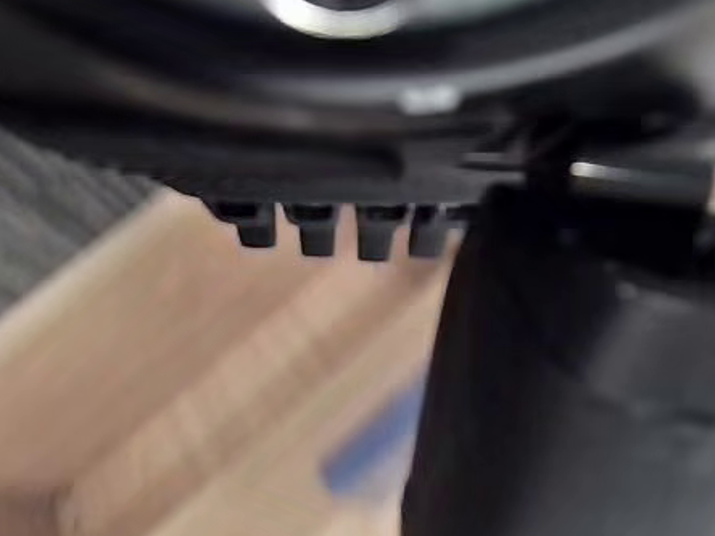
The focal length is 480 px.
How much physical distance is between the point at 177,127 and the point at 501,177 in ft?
0.126

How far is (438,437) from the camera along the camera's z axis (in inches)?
2.12

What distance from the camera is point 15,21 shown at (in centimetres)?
4.2

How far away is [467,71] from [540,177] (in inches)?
0.58

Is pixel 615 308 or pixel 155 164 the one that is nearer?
pixel 615 308

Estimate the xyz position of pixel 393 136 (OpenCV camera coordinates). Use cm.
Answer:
(0.4, -1.4, 5.1)

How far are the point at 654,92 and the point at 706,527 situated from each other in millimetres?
36

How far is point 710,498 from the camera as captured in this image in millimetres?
34

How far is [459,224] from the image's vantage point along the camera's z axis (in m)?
0.108

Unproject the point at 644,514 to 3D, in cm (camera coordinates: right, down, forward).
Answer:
(2.2, 1.9, 3.6)

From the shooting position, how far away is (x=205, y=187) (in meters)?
0.069

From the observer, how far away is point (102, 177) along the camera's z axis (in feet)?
2.305

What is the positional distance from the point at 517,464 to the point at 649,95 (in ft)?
0.117

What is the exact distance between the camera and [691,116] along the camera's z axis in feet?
0.151

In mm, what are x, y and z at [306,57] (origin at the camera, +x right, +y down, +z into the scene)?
(-5, -19, 43)

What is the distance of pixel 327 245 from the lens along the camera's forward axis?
0.428ft

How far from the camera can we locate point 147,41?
42 millimetres

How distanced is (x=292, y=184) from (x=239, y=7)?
28 millimetres

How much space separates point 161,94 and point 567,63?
0.037 m
